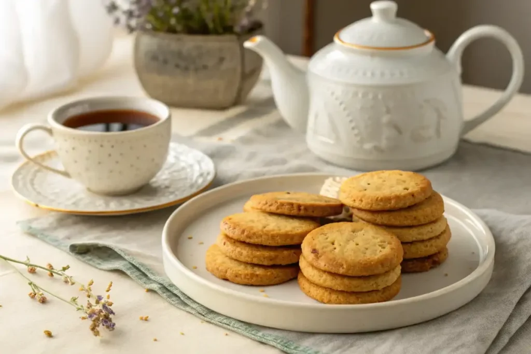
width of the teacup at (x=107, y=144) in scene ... 7.8 cm
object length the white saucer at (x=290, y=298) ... 21.6 cm
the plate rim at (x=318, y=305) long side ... 21.2 cm
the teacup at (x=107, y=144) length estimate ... 12.2 cm
